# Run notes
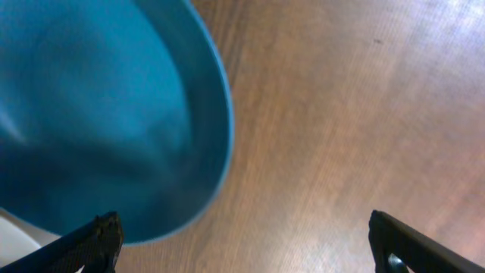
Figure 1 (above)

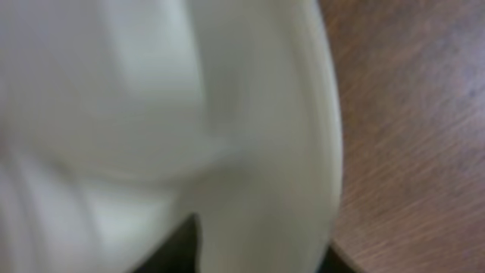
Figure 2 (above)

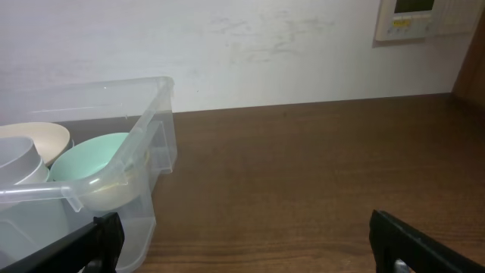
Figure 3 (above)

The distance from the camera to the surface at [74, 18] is 51.6 centimeters.
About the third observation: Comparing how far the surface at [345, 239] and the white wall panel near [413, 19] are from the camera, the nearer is the surface at [345, 239].
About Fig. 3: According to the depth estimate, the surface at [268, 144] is 46.1 centimeters from the camera.
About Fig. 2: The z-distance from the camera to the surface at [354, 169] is 9.9 centimeters.
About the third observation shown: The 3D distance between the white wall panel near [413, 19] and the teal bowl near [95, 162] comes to 68.7 centimeters.
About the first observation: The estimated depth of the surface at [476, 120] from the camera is 16.8 centimeters.
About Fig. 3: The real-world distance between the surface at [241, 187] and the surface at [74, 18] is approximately 50.5 centimeters.
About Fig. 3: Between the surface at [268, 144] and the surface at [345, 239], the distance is 22.1 centimeters.
